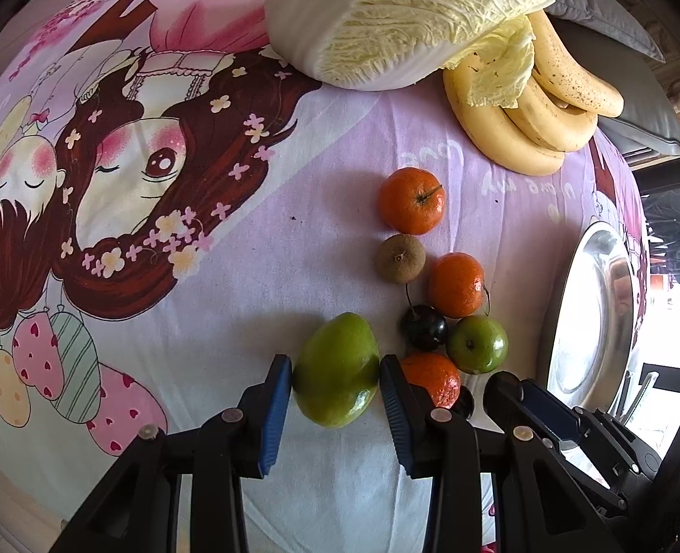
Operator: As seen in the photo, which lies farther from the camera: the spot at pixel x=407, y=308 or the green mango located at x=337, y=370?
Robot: It would be the spot at pixel x=407, y=308.
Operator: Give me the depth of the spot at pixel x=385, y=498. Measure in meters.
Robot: Close to 0.151 m.
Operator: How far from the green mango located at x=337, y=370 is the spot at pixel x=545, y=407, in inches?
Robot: My estimate is 5.4 in.
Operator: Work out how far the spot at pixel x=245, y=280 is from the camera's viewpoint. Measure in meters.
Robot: It's roughly 0.139 m from the lens.
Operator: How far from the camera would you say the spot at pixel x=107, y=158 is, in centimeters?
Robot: Depth: 12.0 cm.
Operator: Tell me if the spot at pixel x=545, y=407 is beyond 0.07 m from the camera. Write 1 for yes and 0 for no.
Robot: 1
